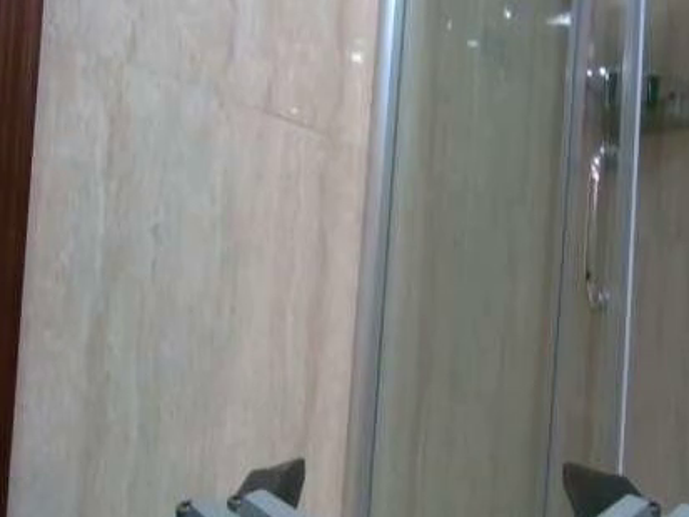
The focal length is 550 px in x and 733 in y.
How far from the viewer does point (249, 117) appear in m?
0.87

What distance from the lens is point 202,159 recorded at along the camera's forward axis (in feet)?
2.72

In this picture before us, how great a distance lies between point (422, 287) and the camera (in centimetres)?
90.7

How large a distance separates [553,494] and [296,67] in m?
0.63

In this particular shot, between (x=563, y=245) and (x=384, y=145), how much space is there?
39.5 centimetres

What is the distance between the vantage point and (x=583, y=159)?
0.68 meters

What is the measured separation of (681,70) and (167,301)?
4.451ft

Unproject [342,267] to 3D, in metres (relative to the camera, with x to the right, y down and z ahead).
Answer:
(0.000, 0.012, 0.964)

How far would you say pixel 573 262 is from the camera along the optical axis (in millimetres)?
669

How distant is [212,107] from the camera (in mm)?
837

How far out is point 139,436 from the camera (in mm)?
777

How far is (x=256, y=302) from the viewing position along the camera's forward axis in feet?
2.87

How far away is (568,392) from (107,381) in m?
0.61

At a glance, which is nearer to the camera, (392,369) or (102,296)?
(102,296)

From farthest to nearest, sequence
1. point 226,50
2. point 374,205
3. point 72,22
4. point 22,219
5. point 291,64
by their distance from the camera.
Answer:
point 374,205 → point 291,64 → point 226,50 → point 72,22 → point 22,219

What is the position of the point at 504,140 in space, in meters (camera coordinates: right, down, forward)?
(0.239, -0.132, 0.792)

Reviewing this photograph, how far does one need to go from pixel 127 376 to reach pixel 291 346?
24.9 centimetres

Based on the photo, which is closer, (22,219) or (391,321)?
(22,219)

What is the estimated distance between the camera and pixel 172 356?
80.1 cm

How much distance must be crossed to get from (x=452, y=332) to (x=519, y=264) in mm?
144

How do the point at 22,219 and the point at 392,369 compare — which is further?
the point at 392,369

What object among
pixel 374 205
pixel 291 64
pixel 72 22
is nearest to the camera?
pixel 72 22

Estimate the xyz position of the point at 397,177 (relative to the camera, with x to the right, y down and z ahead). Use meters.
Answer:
(0.099, -0.110, 0.980)
